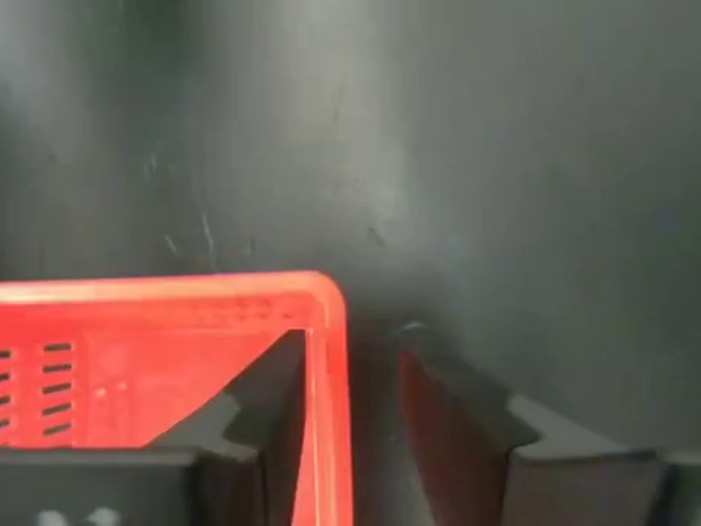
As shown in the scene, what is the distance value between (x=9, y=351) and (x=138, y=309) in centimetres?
4.5

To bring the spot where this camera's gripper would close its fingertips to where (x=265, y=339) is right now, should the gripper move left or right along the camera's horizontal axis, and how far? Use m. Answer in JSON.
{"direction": "left", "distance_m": 0.028}

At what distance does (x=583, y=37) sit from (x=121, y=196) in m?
0.17

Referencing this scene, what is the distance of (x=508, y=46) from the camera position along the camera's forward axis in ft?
0.53

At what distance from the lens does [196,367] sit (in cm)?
14.8

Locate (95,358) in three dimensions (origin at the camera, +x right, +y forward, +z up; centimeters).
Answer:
(-8.5, 15.0, -3.2)

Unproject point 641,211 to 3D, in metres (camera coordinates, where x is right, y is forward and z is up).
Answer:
(0.091, 0.157, 0.016)

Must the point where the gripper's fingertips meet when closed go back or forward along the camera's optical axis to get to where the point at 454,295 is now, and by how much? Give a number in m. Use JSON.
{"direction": "forward", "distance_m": 0.048}

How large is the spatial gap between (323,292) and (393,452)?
8.1 cm

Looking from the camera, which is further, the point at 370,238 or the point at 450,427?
the point at 370,238

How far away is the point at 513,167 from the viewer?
15.9cm

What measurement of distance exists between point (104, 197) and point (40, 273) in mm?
37

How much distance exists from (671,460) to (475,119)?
0.14 meters

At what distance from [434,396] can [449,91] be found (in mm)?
115

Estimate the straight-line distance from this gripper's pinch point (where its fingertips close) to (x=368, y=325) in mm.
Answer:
49

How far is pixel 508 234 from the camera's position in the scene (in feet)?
0.52

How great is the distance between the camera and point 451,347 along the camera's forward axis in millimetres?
157

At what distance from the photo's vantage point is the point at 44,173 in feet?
0.55

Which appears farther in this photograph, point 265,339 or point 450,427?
point 265,339

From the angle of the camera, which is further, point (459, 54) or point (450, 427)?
point (459, 54)

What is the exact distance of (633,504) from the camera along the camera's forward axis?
0.04 metres

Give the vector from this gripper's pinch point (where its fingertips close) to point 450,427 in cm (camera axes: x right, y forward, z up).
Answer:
(1.5, -3.4, -0.6)

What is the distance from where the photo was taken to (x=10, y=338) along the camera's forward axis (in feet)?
0.40

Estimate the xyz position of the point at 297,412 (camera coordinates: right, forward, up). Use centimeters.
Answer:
(-0.9, 8.2, -2.6)

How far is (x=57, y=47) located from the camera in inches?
6.69
